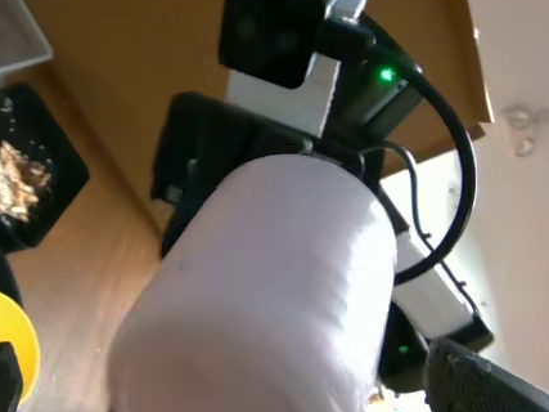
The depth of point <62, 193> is 63 centimeters.
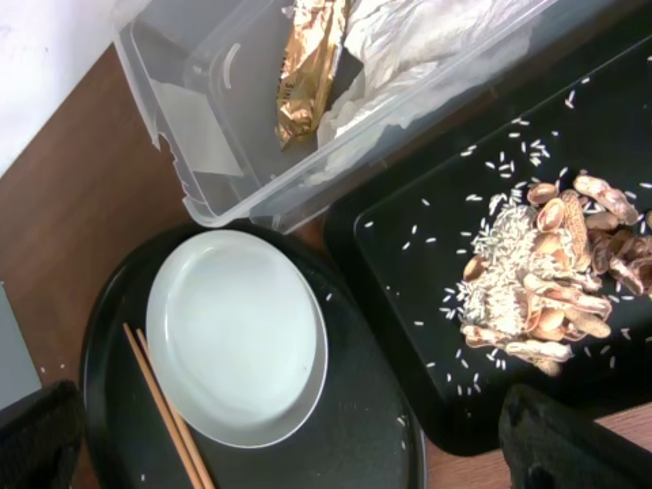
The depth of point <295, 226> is 36 centimeters.
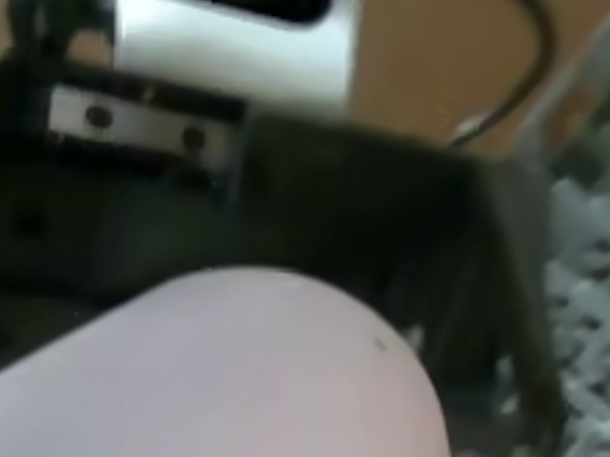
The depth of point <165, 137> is 21 centimeters.
